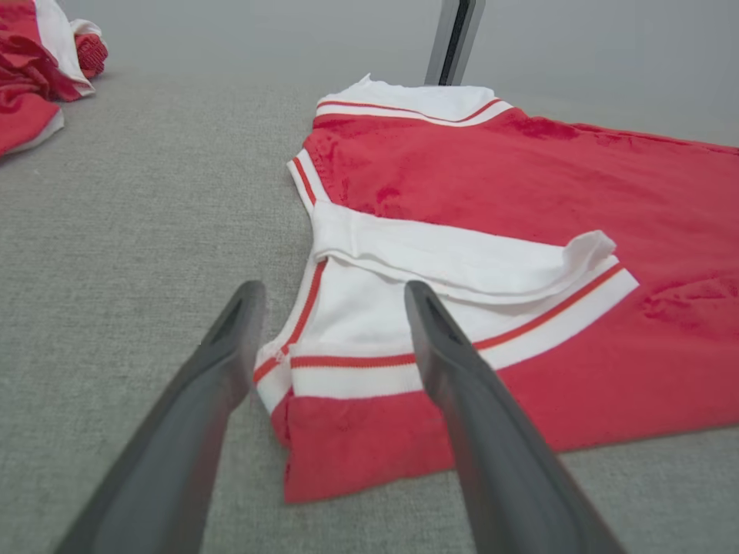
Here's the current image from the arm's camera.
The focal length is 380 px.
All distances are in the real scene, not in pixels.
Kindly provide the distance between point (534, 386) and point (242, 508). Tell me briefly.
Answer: I'd say 11.4 cm.
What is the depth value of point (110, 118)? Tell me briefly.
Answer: 25.8 cm from the camera.
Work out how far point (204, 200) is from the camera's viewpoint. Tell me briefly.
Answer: That's 20.1 cm.
